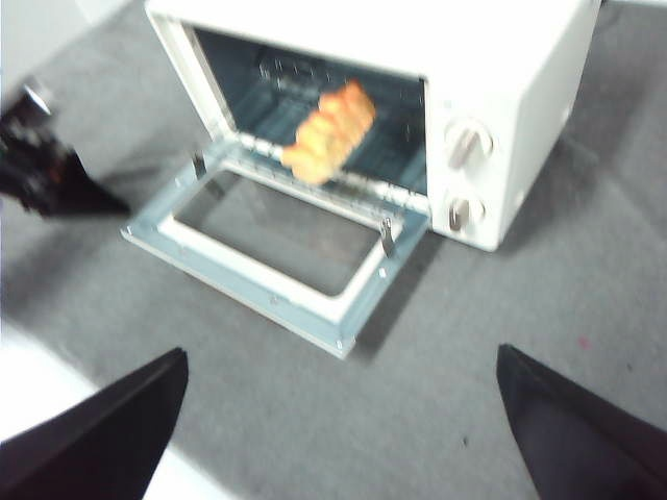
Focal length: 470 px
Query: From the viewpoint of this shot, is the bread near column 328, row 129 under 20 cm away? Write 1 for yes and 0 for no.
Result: 0
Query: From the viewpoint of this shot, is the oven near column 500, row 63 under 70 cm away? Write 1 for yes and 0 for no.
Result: 1
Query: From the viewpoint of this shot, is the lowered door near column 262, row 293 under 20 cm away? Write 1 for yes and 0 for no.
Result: 0
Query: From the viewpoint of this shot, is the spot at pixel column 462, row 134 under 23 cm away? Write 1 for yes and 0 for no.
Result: 0
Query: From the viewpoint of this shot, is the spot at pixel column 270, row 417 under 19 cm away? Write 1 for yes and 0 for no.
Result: 0
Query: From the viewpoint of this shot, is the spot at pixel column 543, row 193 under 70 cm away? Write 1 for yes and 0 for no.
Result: 1
